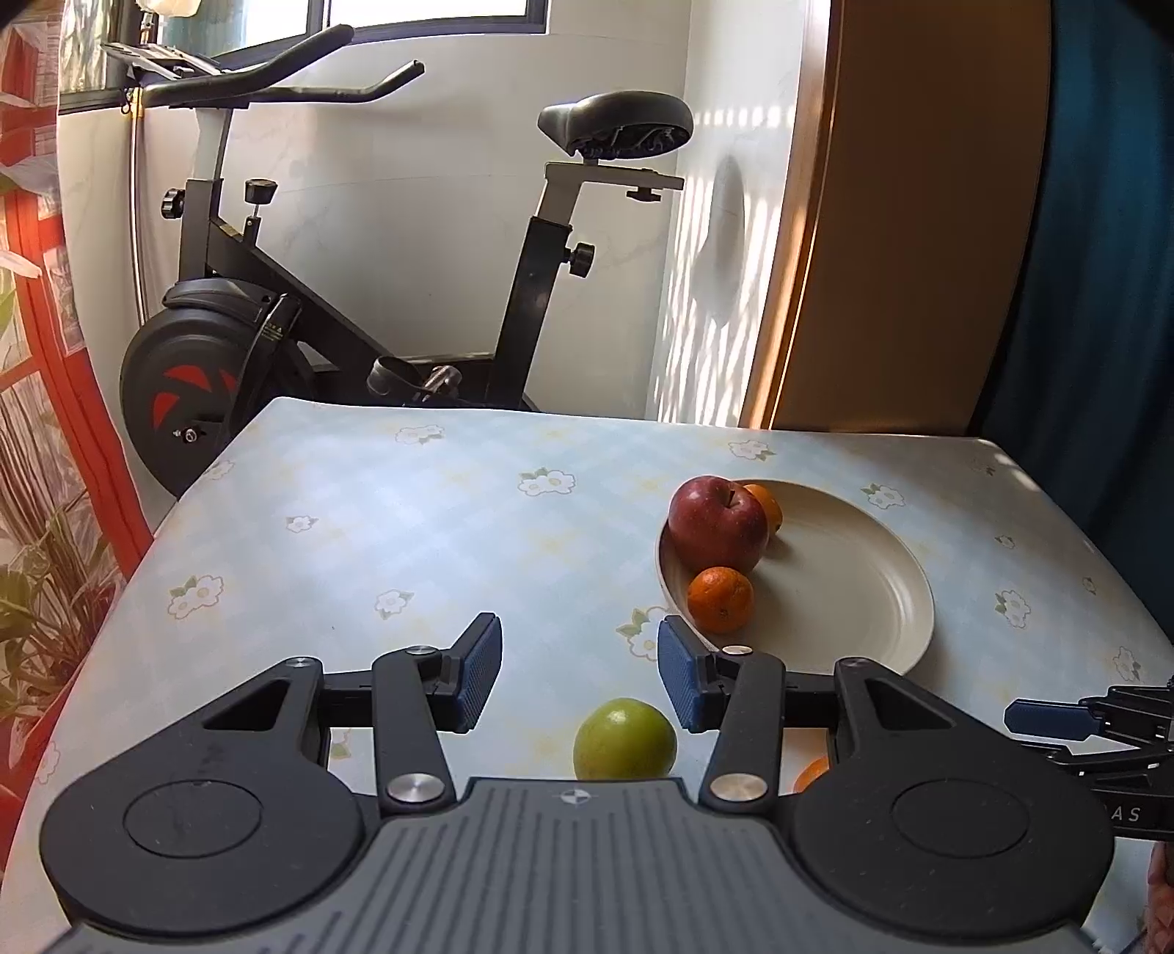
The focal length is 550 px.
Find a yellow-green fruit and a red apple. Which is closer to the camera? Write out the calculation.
Yellow-green fruit: pixel (625, 740), depth ≈ 21.5 cm
Red apple: pixel (719, 525), depth ≈ 31.5 cm
Comparison: 21.5 < 31.5
Closer: yellow-green fruit
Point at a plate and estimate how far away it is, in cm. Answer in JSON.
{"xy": [837, 581], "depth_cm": 35.0}
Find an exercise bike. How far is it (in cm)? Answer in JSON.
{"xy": [221, 349], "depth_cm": 75.9}
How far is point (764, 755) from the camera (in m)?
0.07
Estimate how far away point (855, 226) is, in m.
0.44
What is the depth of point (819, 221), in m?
0.44
